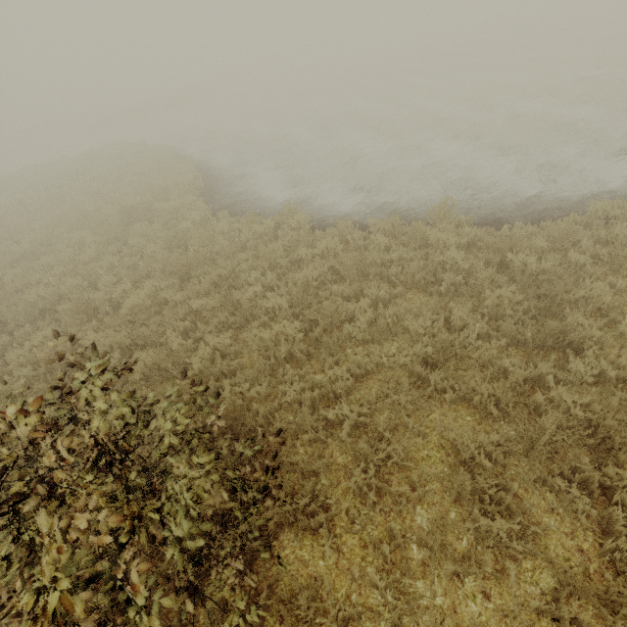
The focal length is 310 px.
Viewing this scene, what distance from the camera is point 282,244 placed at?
8.10 meters

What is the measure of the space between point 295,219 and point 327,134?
1091 cm

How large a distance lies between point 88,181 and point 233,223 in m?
12.9

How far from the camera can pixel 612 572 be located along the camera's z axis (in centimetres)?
289

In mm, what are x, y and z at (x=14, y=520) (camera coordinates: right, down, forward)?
(-1893, 1310, 1982)

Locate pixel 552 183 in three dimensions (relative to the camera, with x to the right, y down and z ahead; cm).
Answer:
(627, -341, 824)

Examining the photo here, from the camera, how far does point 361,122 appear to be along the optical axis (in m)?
16.8

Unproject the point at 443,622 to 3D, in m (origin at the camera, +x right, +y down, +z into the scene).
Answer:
(1.19, 2.83, 2.87)

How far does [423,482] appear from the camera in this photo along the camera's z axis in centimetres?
374

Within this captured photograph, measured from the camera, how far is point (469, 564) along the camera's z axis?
10.3 ft

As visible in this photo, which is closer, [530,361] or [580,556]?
[580,556]

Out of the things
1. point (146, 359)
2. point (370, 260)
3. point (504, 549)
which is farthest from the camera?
point (370, 260)

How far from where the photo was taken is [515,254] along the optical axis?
572 cm

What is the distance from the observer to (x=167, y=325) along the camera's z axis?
6.40 metres

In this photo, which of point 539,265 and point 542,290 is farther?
point 539,265

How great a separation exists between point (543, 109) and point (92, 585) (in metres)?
18.2

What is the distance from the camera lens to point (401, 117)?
16.1 meters

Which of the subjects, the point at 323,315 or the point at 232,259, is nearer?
the point at 323,315

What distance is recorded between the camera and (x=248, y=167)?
586 inches

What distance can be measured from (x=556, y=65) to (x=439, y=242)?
1979 centimetres

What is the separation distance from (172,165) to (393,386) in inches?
707

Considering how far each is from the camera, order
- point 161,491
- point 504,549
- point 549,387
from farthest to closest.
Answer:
1. point 549,387
2. point 504,549
3. point 161,491
